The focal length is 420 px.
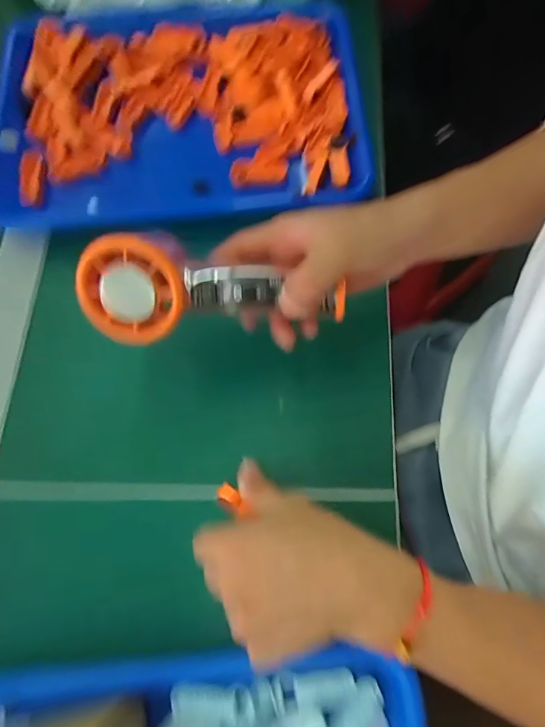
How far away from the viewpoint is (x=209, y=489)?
0.305 metres

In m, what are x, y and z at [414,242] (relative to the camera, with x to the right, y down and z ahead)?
(0.094, -0.076, 0.267)

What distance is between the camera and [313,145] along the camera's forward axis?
16.07 inches

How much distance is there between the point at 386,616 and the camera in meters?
0.192

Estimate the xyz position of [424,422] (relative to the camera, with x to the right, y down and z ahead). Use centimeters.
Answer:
(14.2, 5.7, 36.4)

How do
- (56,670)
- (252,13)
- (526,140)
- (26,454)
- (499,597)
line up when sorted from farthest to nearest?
(252,13) > (26,454) > (526,140) > (56,670) > (499,597)

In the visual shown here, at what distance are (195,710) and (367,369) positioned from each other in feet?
0.846

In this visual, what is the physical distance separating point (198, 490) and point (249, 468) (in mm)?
55

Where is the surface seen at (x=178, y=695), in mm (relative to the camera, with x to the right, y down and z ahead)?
(-55, 202, 242)

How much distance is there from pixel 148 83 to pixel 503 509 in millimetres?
487

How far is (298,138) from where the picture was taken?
1.340 ft

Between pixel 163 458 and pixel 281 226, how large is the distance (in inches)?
7.81

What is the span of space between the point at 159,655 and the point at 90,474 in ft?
0.467

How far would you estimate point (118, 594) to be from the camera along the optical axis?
0.270m

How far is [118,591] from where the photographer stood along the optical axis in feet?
0.893

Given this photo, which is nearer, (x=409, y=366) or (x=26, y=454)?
(x=26, y=454)

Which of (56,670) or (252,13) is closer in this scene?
(56,670)

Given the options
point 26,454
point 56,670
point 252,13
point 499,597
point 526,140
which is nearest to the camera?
point 499,597

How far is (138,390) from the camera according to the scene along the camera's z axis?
0.338 metres

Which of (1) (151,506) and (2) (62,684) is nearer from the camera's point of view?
(2) (62,684)

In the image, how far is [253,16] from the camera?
18.19 inches

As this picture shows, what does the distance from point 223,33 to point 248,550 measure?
19.63 inches

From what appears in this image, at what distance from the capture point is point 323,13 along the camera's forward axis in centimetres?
45.4
